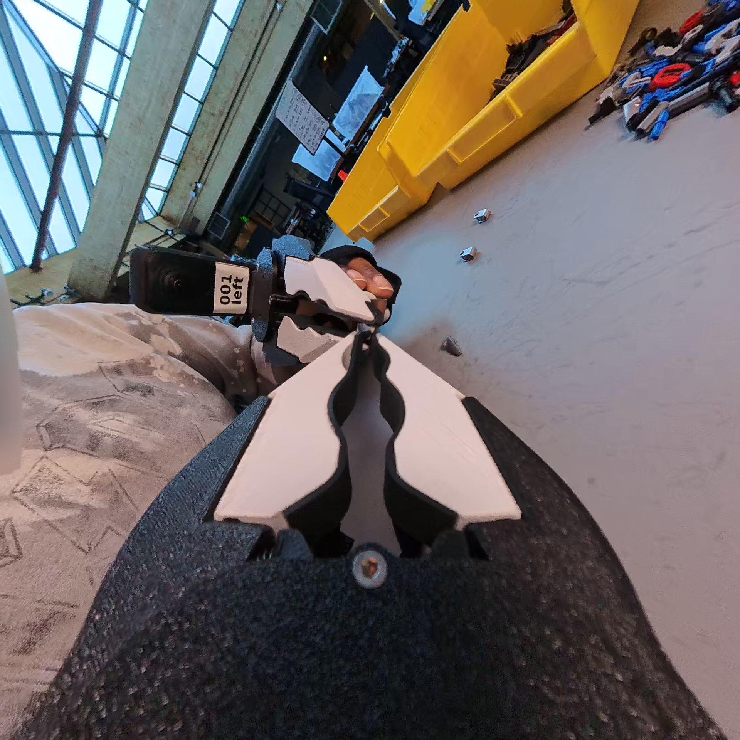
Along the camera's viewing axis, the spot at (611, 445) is 12.2 centimeters out.
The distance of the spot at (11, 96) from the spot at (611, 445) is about 716.2 centimeters.
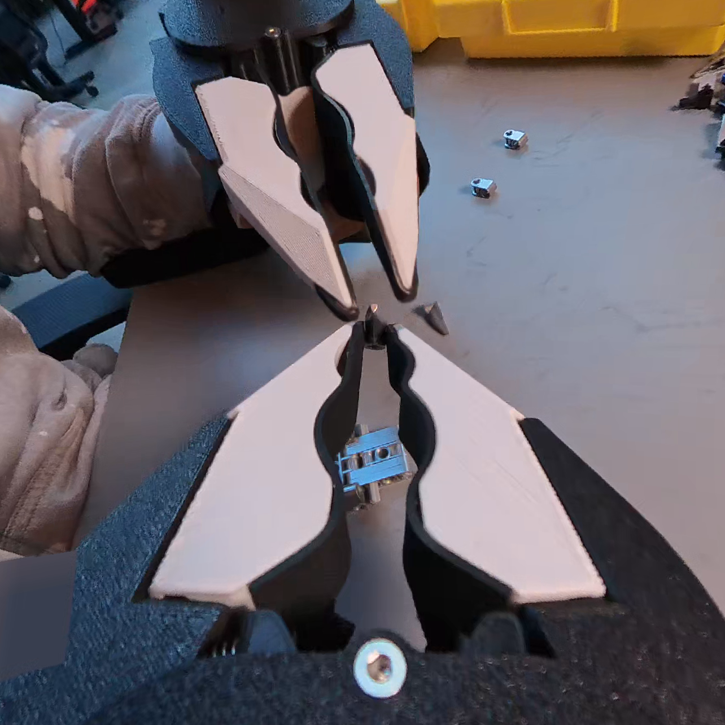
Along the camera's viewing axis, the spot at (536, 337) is 21.7 centimeters out.
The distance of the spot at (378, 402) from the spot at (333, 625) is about 10.1 centimeters.
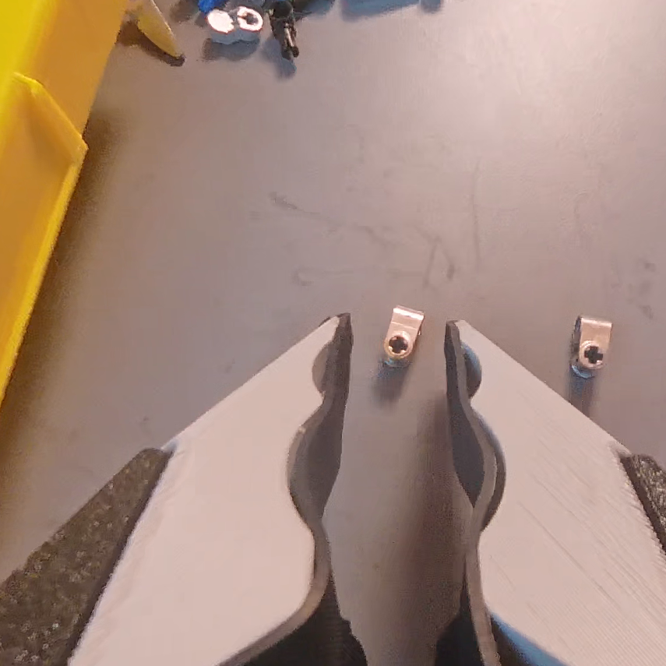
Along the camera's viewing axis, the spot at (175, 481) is 9.2 centimeters out.
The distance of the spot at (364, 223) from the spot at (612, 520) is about 11.8 centimeters.
